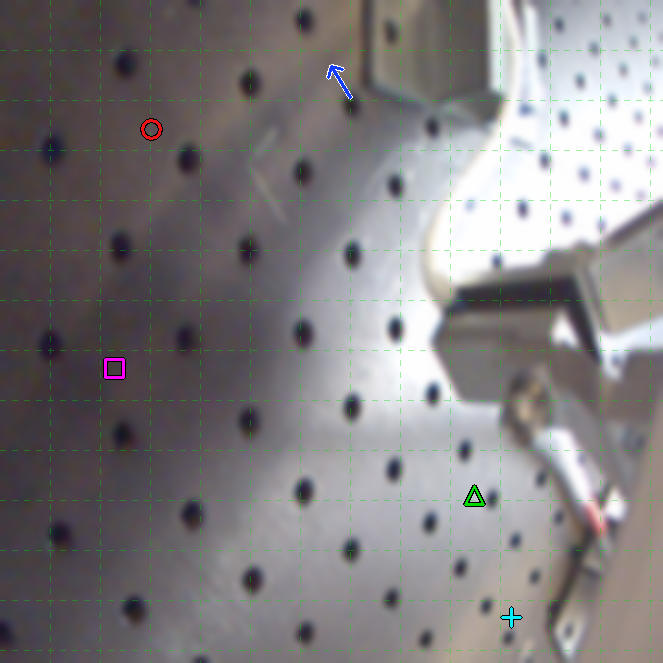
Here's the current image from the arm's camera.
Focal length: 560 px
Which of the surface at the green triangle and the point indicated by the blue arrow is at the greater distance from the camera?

the surface at the green triangle

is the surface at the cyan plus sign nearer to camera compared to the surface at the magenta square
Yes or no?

no

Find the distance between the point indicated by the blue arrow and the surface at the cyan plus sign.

7.2 inches

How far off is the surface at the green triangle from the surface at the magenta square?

5.4 inches

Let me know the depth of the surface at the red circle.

5.1 inches

